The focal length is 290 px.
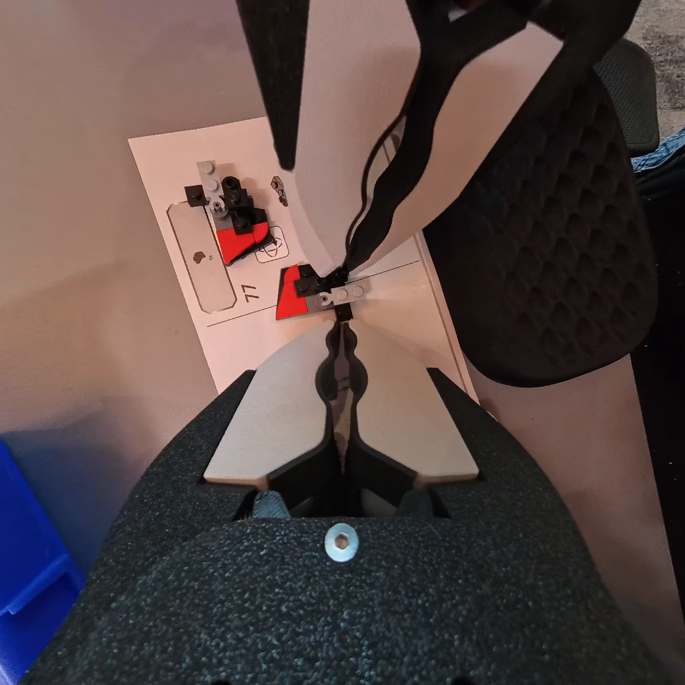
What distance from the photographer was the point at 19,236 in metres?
0.13

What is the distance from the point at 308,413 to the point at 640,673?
7.0 cm

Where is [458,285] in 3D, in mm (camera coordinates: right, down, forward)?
(61, -30, 152)

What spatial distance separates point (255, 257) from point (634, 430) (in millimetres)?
251

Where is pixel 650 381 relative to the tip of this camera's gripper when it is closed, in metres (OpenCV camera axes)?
(0.192, 0.033, 0.035)

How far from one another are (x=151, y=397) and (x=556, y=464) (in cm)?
22.3

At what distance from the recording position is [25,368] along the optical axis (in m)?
0.12

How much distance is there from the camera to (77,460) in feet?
0.42

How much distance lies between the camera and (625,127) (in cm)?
24.5

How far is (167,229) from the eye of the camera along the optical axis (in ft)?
0.45

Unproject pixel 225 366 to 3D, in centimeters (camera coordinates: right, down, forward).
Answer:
(-5.7, 1.2, 14.0)

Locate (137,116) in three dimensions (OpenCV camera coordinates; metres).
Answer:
(-0.098, -0.108, 0.137)

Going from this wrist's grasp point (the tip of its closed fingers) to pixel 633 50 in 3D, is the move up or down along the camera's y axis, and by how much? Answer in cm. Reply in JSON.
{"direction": "up", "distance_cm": 24.1}

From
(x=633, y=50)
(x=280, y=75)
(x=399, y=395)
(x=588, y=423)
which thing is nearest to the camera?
(x=280, y=75)

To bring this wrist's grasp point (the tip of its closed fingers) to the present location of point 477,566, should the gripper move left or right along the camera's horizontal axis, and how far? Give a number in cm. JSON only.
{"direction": "right", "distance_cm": 2.2}

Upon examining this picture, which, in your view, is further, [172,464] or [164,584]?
[172,464]

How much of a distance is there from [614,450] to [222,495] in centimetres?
22.8

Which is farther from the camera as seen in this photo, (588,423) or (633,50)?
(633,50)

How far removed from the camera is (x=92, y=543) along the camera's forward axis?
127 mm

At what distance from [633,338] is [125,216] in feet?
0.89

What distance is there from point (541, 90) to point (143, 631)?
0.14 meters

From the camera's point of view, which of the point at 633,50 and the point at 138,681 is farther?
the point at 633,50

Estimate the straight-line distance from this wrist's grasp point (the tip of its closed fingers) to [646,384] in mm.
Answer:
197

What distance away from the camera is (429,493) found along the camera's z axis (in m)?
0.06

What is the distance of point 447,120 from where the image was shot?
0.08m

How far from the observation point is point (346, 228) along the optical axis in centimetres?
10.0

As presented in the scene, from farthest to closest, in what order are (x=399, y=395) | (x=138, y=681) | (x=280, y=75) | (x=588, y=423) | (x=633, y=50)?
(x=633, y=50) > (x=588, y=423) > (x=399, y=395) > (x=280, y=75) > (x=138, y=681)
